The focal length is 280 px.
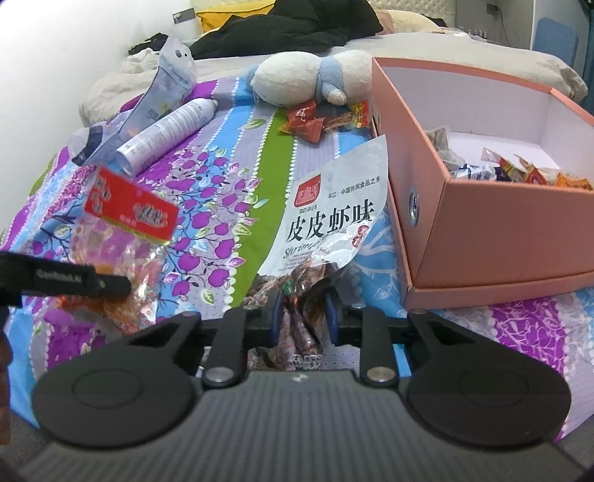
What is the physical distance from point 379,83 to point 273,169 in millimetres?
172

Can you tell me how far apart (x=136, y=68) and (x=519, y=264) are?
1.11 m

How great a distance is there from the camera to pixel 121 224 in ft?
0.70

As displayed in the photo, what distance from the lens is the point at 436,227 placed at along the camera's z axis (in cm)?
13.5

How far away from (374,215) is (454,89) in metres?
0.33

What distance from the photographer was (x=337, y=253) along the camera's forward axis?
0.490 ft

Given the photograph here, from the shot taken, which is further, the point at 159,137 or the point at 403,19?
the point at 403,19

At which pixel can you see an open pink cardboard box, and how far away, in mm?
[483, 230], 130 mm

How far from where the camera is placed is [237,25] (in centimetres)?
64.0

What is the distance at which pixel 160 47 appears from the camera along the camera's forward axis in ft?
4.67

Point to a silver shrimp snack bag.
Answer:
[330, 215]

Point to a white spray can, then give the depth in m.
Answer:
(167, 134), 0.413 m

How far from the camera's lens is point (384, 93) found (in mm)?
252

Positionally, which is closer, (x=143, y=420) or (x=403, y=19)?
(x=143, y=420)

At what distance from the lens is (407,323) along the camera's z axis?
0.09m

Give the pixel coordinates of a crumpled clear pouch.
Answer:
(163, 93)

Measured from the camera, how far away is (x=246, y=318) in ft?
0.29

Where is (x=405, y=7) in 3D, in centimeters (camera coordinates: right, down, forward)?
(70.3, -150.4, 130.9)

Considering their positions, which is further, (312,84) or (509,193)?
(312,84)

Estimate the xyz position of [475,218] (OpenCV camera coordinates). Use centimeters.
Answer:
(9.2, -0.6, 12.5)

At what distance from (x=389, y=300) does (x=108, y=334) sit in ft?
0.75
